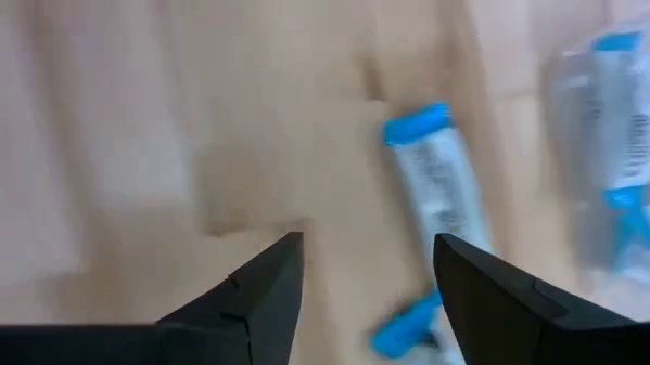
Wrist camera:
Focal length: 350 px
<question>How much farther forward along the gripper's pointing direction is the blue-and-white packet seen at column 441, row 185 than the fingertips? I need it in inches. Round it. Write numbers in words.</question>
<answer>two inches</answer>
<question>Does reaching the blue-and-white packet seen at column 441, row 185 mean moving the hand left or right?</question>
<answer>right</answer>
